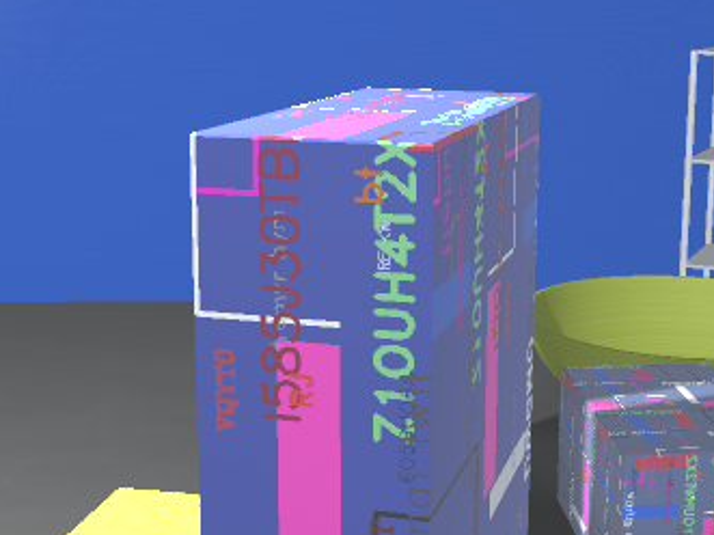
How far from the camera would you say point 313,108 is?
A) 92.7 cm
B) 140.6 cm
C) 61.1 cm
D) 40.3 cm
D) 40.3 cm
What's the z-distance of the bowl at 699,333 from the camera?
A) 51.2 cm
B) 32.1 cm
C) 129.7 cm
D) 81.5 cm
D) 81.5 cm
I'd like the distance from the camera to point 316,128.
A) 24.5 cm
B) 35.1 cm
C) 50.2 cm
B) 35.1 cm
